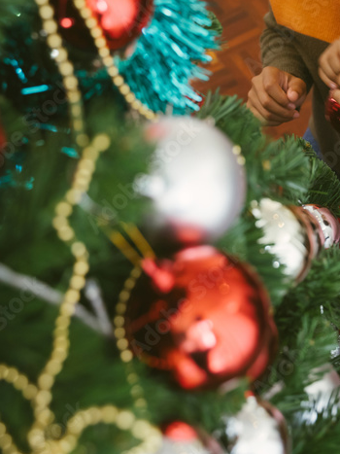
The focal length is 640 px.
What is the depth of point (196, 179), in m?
0.367
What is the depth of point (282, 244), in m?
0.495
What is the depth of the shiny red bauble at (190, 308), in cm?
34.8
